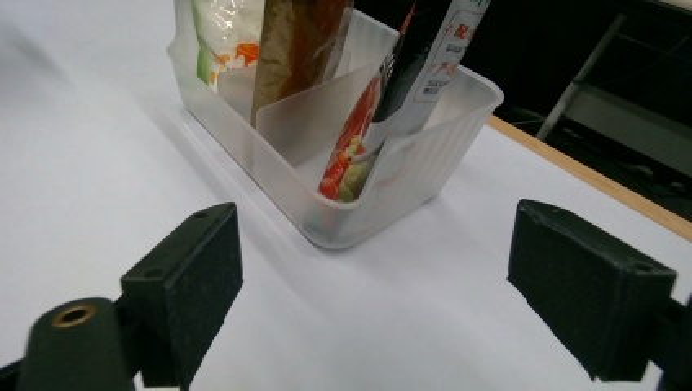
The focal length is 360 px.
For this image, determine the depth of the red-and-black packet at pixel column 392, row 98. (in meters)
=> 0.146 m
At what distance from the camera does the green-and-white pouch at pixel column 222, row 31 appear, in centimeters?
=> 27.0 cm
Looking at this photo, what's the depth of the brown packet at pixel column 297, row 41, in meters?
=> 0.203 m
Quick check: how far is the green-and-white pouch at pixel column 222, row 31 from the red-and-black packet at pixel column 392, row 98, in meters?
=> 0.188 m
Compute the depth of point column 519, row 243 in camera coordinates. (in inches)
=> 3.6 in
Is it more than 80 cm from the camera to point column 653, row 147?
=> yes
